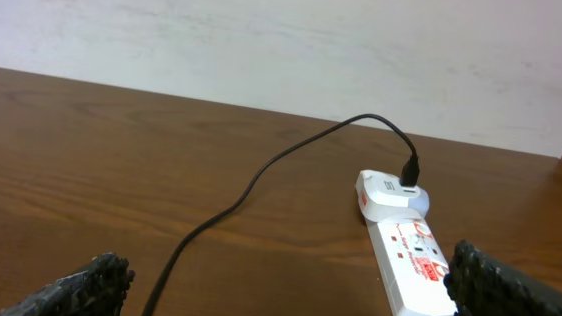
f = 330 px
Question: hey which is further back, point (265, 95) or point (441, 198)
Answer: point (265, 95)

Question: What's the camera depth reading for point (5, 280)? Measure in cm. No need to be exact.
Answer: roughly 26 centimetres

Question: Relative to point (127, 299), how far back does point (57, 37) sit? Measure in cm. No need to be exact.
Answer: roughly 31 centimetres

Question: With point (522, 287) as zero, what's the depth of point (532, 106)? Measure in cm. No need to be exact.
Answer: roughly 54 centimetres

Question: How far from point (127, 299) is point (532, 106)? Measure in cm. No need to be exact.
Answer: roughly 72 centimetres

Question: what is distance between point (441, 198) and point (522, 287)
Measure in cm. No need to be exact.
Answer: roughly 43 centimetres

